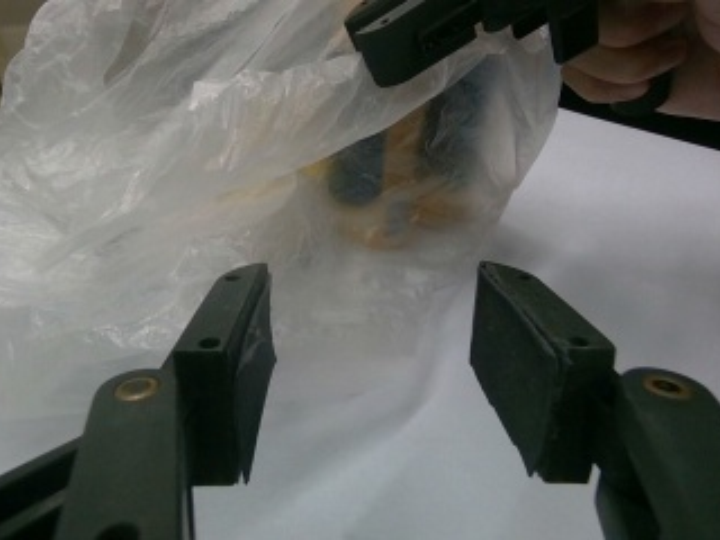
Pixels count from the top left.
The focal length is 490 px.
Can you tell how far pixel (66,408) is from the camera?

The depth is 18.9 centimeters.

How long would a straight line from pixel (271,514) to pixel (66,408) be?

It comes to 9.5 centimeters.

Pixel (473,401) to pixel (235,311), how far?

approx 16.3 centimeters

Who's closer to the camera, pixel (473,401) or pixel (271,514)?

Should be pixel (271,514).

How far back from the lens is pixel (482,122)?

28.0 centimeters.

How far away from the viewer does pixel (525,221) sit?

Close to 36.3 centimeters.

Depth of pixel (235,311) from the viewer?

It's roughly 8.1 centimeters from the lens.

